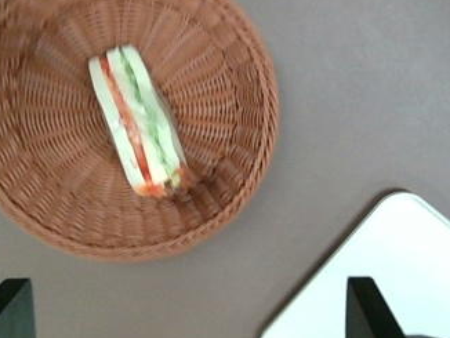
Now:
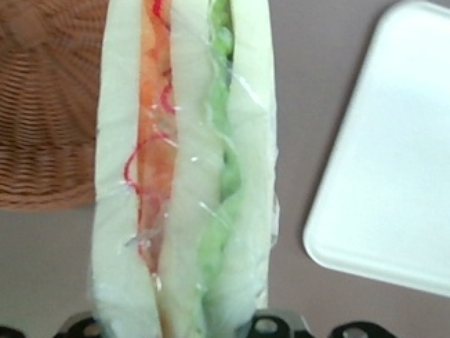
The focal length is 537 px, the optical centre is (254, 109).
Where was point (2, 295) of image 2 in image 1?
out of view
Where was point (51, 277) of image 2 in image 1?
[47, 305]
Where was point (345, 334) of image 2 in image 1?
on the gripper
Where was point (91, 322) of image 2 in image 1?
on the gripper
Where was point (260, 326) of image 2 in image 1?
on the gripper
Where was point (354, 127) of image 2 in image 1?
[335, 267]
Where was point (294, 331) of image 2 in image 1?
on the gripper
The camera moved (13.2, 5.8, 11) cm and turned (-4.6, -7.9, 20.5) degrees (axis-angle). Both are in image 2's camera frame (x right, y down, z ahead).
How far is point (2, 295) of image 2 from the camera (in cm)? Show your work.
In image 1: out of view, so can't triangulate
Depth by eye ≈ 52.0 cm
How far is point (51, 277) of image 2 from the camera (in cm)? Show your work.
In image 1: (47, 305)
Lens distortion: small
With the camera's turn undone = (47, 305) rotated by (4.6, 7.9, -20.5) degrees = (199, 296)
Parallax in x = 199 − 51 = 148 px
Pixels from centre = 199 − 254 = -55 px
Depth = (focal length × move right − pixels from centre × move ahead) ÷ parallax = (537 × 13.2 − (-55) × 11) ÷ 148 = (7088.4 − (-605)) ÷ 148 = 7693.4 ÷ 148 = 52.0 cm
